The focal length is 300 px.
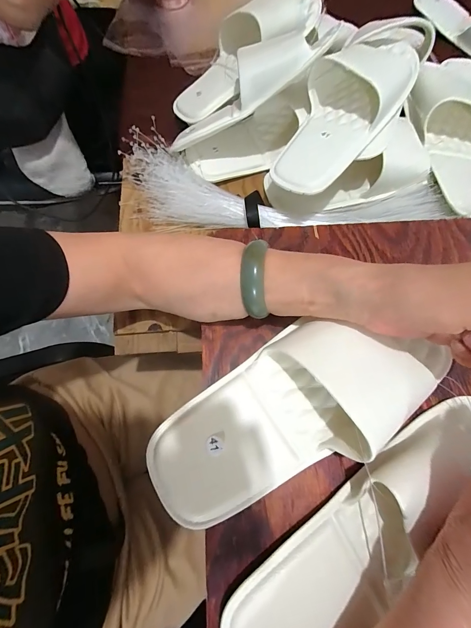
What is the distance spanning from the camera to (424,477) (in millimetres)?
194

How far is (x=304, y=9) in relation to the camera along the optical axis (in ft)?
1.324

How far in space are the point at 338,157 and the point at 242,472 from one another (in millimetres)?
333

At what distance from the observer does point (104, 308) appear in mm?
271

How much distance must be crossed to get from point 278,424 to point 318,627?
12.8cm

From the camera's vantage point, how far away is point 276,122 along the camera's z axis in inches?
17.06

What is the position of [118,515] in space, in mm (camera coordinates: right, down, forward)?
(-131, 227, 332)

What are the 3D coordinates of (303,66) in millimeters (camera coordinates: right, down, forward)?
(73, -268, 320)

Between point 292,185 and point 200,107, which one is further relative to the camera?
point 200,107

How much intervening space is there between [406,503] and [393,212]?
32.9 centimetres

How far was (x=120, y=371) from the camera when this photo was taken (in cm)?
44.4

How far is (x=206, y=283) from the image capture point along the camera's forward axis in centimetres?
24.5

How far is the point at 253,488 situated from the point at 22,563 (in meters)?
0.173

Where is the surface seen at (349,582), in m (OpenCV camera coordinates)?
(0.079, 0.185, 0.203)

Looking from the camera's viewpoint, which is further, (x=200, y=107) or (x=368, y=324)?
(x=200, y=107)

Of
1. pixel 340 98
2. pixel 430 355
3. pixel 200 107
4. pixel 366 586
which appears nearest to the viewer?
pixel 366 586

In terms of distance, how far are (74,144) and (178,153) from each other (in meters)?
0.296

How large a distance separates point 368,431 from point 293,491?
0.086 metres

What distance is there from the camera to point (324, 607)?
19.8 centimetres

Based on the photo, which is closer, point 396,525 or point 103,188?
point 396,525

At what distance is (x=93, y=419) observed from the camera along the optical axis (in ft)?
1.275

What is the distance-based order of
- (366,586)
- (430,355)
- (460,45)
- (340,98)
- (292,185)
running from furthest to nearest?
(460,45) → (340,98) → (292,185) → (430,355) → (366,586)

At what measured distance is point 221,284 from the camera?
0.242 m
